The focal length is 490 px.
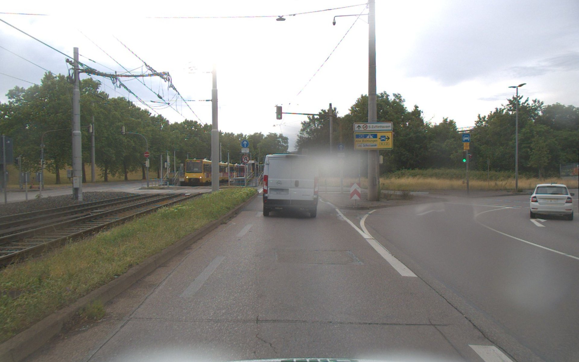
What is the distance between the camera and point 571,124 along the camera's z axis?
73678 mm

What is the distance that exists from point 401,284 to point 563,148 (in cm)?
7499

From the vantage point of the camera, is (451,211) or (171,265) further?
(451,211)

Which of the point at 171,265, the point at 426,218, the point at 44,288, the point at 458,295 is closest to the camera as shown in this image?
the point at 44,288

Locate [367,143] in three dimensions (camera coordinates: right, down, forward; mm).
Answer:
(4270, -1911, 28331)

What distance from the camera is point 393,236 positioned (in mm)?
12348

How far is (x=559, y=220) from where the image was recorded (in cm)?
1871

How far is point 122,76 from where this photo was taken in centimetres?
2984

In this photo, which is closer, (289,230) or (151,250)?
(151,250)

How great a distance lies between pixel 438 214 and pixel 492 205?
818 cm

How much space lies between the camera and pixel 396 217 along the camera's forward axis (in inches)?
705

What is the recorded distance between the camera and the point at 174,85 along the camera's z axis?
3124 centimetres

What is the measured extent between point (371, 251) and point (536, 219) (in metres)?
12.0

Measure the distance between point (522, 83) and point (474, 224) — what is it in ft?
89.9

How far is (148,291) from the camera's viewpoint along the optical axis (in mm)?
6272

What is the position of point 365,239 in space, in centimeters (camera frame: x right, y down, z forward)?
(169, 138, 1156)

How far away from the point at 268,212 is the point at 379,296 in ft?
36.1

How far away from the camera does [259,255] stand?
911cm

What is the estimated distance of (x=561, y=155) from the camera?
2459 inches

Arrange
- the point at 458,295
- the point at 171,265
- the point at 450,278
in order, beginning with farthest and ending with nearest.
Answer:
the point at 171,265
the point at 450,278
the point at 458,295

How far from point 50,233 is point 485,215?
1644 centimetres

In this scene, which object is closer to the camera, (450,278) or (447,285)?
(447,285)

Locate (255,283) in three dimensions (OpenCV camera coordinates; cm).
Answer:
(-56, 142, 691)
